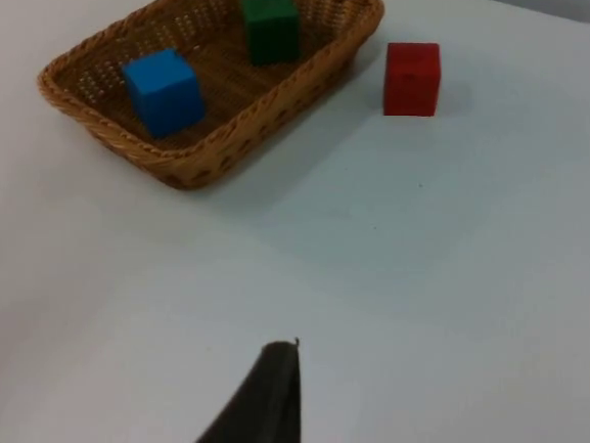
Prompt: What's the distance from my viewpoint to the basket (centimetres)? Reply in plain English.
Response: The depth is 66.1 cm.

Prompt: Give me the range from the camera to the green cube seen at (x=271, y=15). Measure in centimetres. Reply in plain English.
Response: Roughly 59.7 cm from the viewpoint.

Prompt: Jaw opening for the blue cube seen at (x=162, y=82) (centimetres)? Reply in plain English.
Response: About 6.2 cm, judging by the image.

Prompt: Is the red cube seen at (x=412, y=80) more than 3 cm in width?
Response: yes

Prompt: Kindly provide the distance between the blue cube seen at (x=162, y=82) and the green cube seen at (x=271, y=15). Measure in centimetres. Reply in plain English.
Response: It's about 13.1 cm.

